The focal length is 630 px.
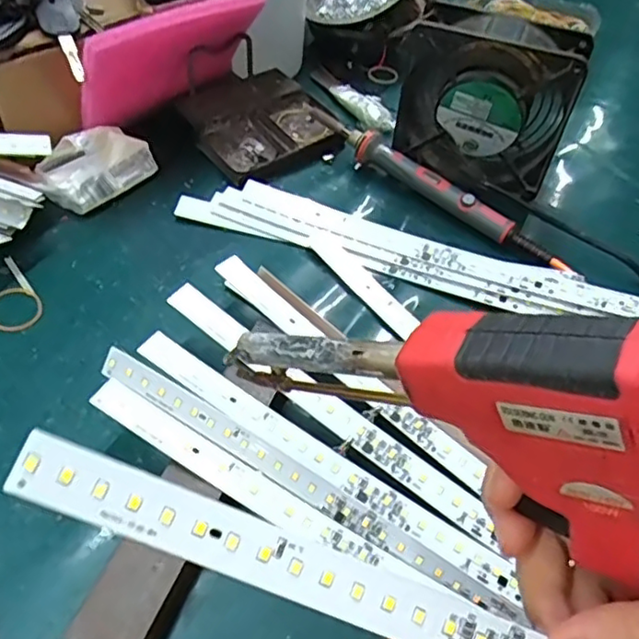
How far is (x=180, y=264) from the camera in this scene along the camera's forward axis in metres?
0.430

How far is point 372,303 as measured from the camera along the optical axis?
41.2 centimetres

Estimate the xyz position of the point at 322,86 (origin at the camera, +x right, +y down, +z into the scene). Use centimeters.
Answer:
(0.3, -21.9, 58.8)

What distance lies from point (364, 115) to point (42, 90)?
0.839 ft

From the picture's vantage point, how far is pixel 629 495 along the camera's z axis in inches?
6.56

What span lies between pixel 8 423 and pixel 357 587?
239 millimetres

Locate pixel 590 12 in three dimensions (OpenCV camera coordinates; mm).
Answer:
(278, -315, 641)

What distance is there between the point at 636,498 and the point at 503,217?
315 mm

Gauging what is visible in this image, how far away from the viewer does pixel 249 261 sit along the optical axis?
0.428 metres

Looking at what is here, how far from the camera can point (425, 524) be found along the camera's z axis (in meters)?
0.308

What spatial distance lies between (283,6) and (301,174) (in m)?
0.150

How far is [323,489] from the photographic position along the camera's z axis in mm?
305

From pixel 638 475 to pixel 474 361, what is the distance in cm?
5.0

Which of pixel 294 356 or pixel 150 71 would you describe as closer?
pixel 294 356

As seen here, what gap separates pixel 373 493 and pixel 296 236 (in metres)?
0.203

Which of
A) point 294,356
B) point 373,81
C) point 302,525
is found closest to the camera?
point 294,356

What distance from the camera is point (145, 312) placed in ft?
1.309

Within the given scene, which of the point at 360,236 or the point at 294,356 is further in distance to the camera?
the point at 360,236

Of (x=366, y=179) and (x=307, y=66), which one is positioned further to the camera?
(x=307, y=66)

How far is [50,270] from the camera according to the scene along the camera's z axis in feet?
1.366

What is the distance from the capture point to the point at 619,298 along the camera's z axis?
397 mm

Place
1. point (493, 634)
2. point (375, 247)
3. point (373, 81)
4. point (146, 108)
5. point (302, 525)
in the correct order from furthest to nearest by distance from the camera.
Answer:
point (373, 81) > point (146, 108) > point (375, 247) > point (302, 525) > point (493, 634)

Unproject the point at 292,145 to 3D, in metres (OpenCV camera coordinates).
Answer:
(-0.022, -0.141, 0.507)
